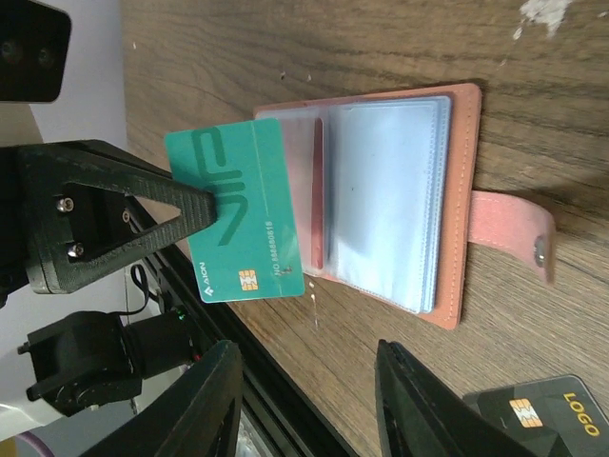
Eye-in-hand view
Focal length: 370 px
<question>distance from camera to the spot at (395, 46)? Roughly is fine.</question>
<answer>17 centimetres</answer>
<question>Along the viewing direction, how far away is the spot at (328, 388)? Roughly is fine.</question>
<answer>25 centimetres</answer>
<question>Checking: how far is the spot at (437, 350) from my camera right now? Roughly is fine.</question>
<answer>18 centimetres</answer>
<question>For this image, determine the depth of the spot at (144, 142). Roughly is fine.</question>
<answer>47 centimetres</answer>
